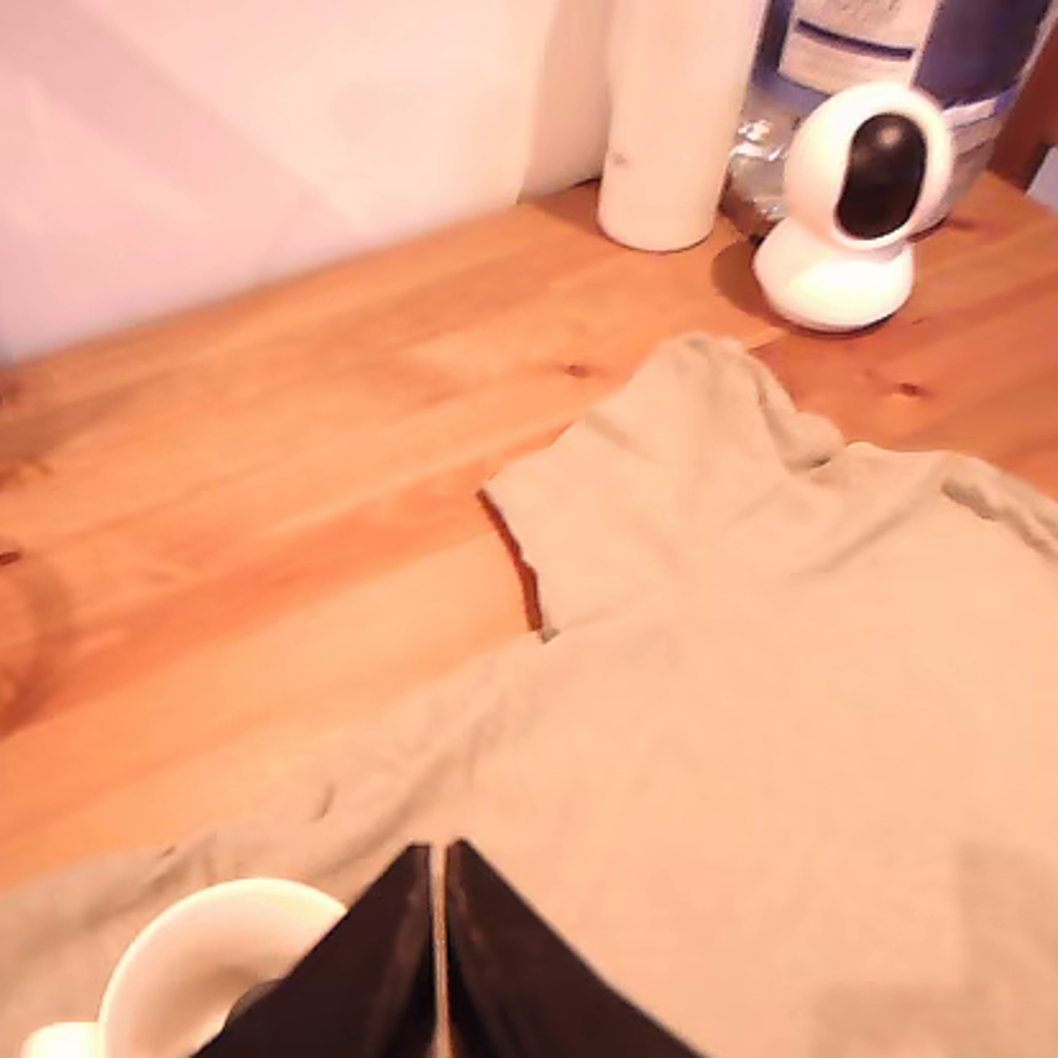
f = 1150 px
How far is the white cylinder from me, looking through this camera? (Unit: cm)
Approximately 61.2 centimeters
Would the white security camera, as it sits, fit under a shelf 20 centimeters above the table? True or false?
True
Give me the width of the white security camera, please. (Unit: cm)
Approximately 7.1 centimeters
